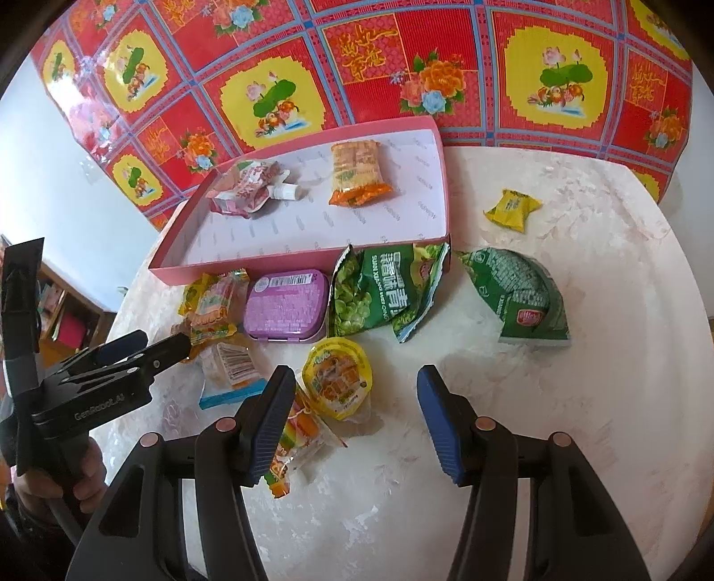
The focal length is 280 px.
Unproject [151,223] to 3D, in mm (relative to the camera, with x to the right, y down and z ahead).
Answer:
(-397, -148, 405)

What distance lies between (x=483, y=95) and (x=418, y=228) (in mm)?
157

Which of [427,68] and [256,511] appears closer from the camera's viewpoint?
[256,511]

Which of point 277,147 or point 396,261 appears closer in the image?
point 396,261

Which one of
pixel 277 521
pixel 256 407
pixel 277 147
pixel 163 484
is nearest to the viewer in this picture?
pixel 163 484

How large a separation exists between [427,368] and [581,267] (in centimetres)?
12.9

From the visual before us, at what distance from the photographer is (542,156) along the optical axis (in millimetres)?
194

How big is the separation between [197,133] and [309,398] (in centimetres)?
33.0

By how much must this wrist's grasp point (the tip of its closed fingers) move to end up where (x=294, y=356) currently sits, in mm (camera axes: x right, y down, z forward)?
(-39, -3, 30)

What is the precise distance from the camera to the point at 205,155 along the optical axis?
0.281 m

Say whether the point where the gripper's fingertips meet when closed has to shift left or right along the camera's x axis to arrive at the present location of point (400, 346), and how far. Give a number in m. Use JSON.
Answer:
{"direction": "right", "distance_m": 0.022}

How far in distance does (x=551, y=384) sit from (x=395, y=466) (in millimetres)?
89

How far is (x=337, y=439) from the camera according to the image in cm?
11.6

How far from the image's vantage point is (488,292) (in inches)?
5.05

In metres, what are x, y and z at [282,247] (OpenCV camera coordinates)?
(-0.060, -0.042, 0.211)

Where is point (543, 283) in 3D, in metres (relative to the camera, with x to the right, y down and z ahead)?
(0.084, -0.008, 0.103)

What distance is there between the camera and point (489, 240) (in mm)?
166

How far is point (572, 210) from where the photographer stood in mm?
155

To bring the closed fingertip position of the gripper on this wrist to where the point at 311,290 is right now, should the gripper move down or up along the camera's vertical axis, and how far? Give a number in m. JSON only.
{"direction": "up", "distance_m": 0.042}

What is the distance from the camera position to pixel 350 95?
0.690ft

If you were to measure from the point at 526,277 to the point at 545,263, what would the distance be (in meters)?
0.060

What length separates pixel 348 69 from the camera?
0.606ft

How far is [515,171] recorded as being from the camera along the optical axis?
0.193 meters

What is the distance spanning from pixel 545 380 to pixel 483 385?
3.5cm

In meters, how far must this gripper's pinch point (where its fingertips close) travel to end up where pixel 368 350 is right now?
0.023

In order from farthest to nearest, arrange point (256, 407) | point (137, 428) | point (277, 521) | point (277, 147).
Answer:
1. point (277, 147)
2. point (137, 428)
3. point (277, 521)
4. point (256, 407)

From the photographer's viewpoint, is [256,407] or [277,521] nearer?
[256,407]
